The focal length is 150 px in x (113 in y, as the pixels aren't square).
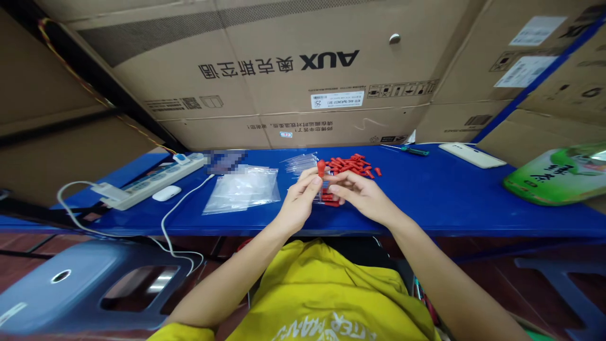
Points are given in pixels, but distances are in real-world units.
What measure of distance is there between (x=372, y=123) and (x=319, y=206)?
0.394 meters

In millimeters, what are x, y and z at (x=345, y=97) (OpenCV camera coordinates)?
(106, -274, 422)

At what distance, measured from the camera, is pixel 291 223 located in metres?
0.248

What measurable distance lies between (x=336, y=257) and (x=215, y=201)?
36.4cm

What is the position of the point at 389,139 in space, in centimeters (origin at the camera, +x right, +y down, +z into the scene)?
(30.6, -16.0, 56.0)

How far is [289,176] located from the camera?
0.448 m

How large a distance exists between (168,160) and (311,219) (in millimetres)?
645

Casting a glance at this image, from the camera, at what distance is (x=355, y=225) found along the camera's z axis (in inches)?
17.12

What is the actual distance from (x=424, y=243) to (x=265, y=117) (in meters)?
0.550

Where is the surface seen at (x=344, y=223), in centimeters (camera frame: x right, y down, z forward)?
(10.9, 19.6, 43.8)

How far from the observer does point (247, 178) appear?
440 millimetres

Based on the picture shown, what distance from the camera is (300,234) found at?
0.442 metres

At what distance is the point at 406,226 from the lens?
0.765 feet

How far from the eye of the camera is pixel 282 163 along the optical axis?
19.56 inches

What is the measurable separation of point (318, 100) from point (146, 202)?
0.628m

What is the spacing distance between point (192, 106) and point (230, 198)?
39.2cm

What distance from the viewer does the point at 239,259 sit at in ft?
0.809

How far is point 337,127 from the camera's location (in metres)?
0.512
